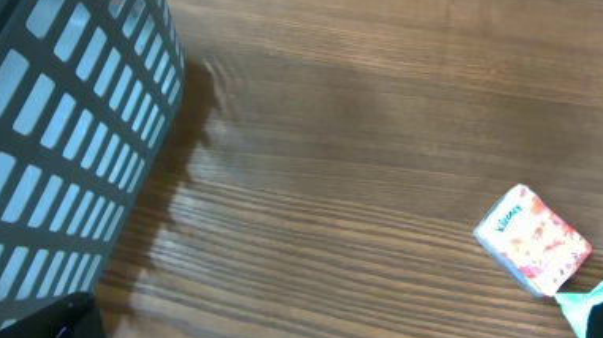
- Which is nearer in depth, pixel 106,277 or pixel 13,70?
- pixel 13,70
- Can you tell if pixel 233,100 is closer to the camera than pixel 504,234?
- no
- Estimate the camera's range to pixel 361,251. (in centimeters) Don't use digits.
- forty-two centimetres
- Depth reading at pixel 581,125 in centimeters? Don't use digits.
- forty-three centimetres
